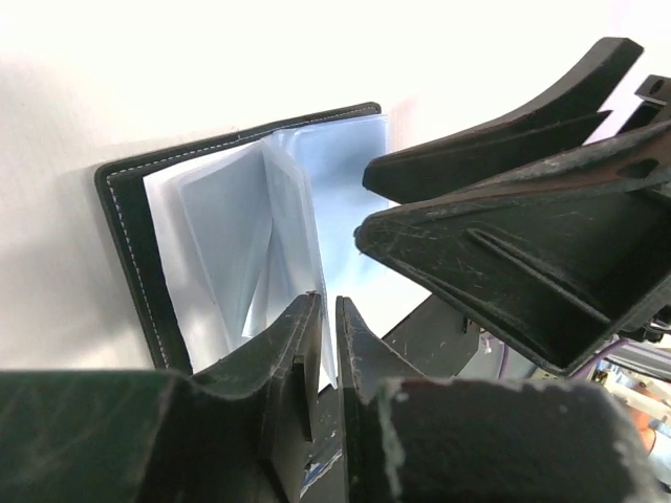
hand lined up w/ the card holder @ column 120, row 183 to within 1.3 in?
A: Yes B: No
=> B: No
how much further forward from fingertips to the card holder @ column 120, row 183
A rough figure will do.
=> 1 in.
